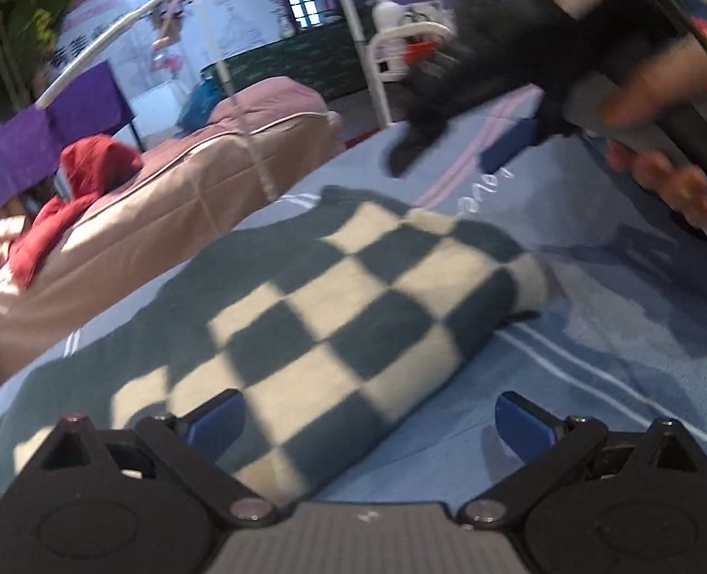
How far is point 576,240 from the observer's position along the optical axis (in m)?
0.269

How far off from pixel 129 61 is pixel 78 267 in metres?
2.765

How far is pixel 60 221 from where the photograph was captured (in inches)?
33.69

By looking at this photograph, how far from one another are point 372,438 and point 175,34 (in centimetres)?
369.7

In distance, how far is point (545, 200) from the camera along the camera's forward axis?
0.302 m

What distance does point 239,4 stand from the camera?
9.218 feet

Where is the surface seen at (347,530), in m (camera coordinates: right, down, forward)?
(-0.001, 0.038, 0.054)

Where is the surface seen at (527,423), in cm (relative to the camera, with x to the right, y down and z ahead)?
(5.3, 4.2, 10.8)

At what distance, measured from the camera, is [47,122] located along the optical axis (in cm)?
132.4

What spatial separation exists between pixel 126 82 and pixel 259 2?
54.50 inches

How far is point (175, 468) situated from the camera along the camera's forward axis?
70 mm

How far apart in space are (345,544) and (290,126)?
3.698 ft

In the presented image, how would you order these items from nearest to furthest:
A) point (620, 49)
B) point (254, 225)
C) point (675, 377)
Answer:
point (620, 49)
point (675, 377)
point (254, 225)

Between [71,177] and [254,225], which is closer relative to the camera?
[254,225]

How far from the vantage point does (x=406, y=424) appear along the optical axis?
19.6cm

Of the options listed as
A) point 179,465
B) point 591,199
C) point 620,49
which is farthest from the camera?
point 591,199

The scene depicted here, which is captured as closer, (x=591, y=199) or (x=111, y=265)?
(x=591, y=199)

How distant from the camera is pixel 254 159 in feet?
3.024

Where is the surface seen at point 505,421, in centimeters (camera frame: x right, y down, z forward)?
(5.2, 4.7, 12.5)

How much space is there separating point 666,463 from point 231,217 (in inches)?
42.66

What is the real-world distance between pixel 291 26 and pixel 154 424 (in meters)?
3.936

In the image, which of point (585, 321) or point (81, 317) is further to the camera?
point (81, 317)

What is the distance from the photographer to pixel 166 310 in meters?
0.300
